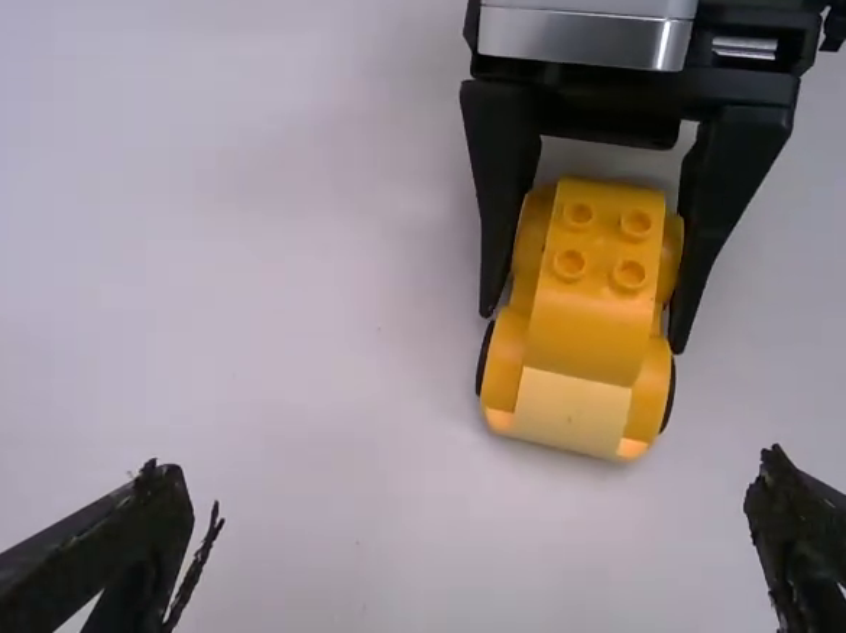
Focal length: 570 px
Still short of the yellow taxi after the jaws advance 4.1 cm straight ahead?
yes
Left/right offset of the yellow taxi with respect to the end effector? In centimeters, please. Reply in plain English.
To line the gripper up with the yellow taxi, it needs to move 3.5 cm to the right.
